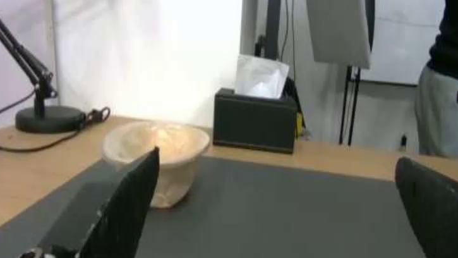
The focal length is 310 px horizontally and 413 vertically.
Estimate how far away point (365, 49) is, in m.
1.713
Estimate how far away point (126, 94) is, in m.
0.883
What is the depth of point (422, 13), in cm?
246.2
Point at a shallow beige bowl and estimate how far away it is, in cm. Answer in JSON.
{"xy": [180, 142], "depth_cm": 54.5}
